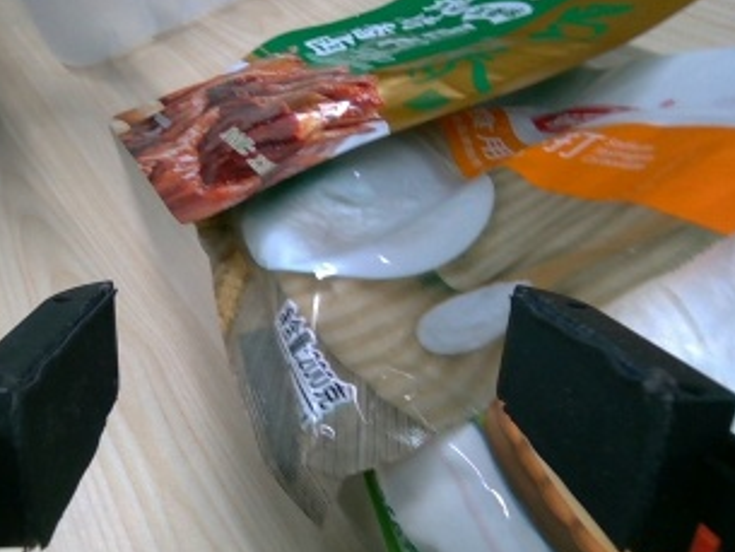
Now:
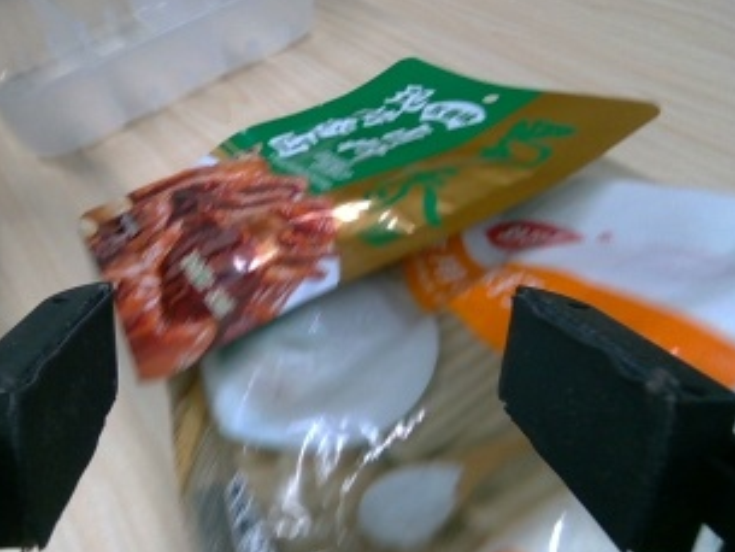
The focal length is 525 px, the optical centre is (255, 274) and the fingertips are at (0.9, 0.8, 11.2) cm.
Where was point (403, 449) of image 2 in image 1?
[462, 278]
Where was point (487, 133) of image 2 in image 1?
[537, 21]
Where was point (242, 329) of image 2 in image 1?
[289, 173]
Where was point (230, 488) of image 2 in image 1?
[279, 319]
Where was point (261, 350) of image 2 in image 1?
[308, 200]
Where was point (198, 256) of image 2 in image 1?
[238, 130]
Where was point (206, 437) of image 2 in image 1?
[250, 281]
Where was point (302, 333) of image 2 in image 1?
[349, 191]
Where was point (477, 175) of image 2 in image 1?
[529, 51]
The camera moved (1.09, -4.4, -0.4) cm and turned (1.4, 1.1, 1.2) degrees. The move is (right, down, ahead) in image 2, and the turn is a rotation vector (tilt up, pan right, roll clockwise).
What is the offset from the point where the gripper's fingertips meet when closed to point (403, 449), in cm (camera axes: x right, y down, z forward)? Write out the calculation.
Same point in image 1: (462, 278)
Lens distortion: small
With the camera's turn undone = (462, 278) rotated by (-1.4, -1.1, -1.2) degrees = (451, 287)
Shift in y = 287 - 449 = -162 px
Pixels from centre = 287 - 274 = 13 px
Depth = (focal length * move down - pixels from centre * move ahead) / shift = (525 * (-4.4) - 13 * (-0.4)) / (-162) = (-2310 - (-5.2)) / (-162) = -2304.8 / (-162) = 14.2 cm
Right of the camera = (x - centre x) * depth / focal length = (403 - 255) * 14.2 / 525 = 4.0 cm
Down from the camera = (y - centre y) * depth / focal length = (449 - 274) * 14.2 / 525 = 4.7 cm
Offset = (right, down, depth) - fingertips = (4.0, 4.7, 14.2) - (0.9, 0.8, 11.2) = (3.1, 3.9, 3.0) cm
Would closing now pinch that exact spot? no
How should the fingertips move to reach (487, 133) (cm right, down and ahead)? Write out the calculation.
Same point in image 1: (537, 21)
Lens distortion: small
With the camera's turn undone = (537, 21) rotated by (-1.4, -1.1, -1.2) degrees = (516, 33)
Shift in y = 33 - 133 = -100 px
Pixels from centre = 33 - 274 = -241 px
Depth = (focal length * move down - pixels from centre * move ahead) / shift = (525 * (-4.4) - (-241) * (-0.4)) / (-100) = (-2310 - 96.4) / (-100) = -2406.4 / (-100) = 24.1 cm
Right of the camera = (x - centre x) * depth / focal length = (487 - 255) * 24.1 / 525 = 10.6 cm
Down from the camera = (y - centre y) * depth / focal length = (133 - 274) * 24.1 / 525 = -6.5 cm
Offset = (right, down, depth) - fingertips = (10.6, -6.5, 24.1) - (0.9, 0.8, 11.2) = (9.7, -7.3, 12.9) cm
Would closing now pinch that exact spot? no
